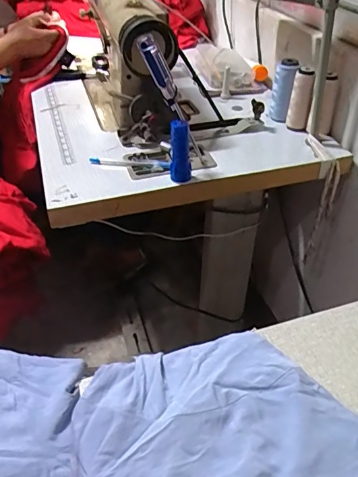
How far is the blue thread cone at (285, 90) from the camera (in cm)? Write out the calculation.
Edges: (290, 58), (274, 121)
Physical size across the view ≈ 12.7 cm
Apparent size = √((290 − 274)² + (121 − 58)²) = 65 px
Focal length ≈ 430 px
Depth = focal length × physical size ÷ apparent size = 430 × 12.7 ÷ 65 = 84.0 cm
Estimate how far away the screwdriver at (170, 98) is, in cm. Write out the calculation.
Edges: (141, 36), (205, 164)
Physical size across the view ≈ 21.3 cm
Apparent size = √((205 − 141)² + (164 − 36)²) = 143 px
Depth = focal length × physical size ÷ apparent size = 430 × 21.3 ÷ 143 = 64.0 cm
